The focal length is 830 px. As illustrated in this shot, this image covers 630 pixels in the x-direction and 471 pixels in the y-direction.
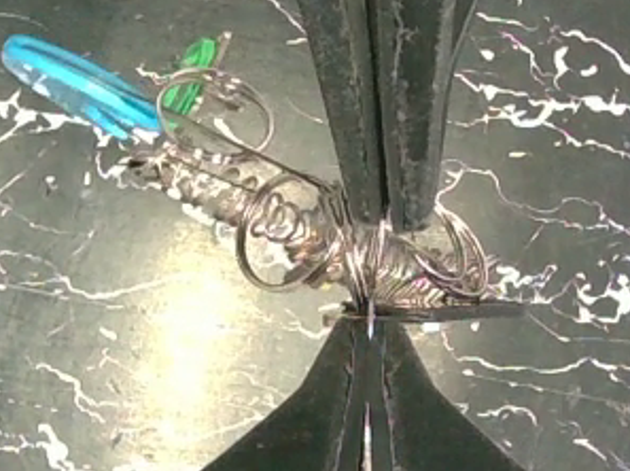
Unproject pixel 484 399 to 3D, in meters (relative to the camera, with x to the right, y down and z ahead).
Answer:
(0.100, 0.097, 0.484)

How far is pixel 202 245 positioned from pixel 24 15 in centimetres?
13.8

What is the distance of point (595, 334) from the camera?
501mm

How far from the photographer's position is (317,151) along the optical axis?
445 mm

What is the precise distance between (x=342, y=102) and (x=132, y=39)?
0.320m

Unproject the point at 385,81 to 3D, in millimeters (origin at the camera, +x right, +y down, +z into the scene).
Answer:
(10, -21, 115)

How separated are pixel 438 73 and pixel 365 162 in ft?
0.061

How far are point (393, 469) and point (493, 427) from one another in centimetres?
42.7

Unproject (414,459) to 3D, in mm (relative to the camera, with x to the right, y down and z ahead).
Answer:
(10, 23, 84)

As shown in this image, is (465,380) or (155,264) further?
(465,380)

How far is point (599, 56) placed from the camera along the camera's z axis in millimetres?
486

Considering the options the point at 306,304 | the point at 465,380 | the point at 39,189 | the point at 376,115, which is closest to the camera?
the point at 376,115

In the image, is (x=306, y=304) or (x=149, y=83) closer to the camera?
(x=149, y=83)

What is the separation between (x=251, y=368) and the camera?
445mm

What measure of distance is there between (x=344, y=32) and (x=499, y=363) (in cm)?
40.1

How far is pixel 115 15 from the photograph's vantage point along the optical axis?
1.354ft

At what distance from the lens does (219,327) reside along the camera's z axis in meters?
0.439

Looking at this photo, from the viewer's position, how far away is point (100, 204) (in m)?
0.418

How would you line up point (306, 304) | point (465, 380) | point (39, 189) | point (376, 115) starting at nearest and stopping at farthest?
point (376, 115) < point (39, 189) < point (306, 304) < point (465, 380)

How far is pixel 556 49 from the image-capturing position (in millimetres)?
478

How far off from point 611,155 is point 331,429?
1.460ft

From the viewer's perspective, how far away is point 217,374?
44.0 cm

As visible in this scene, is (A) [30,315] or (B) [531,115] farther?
(B) [531,115]
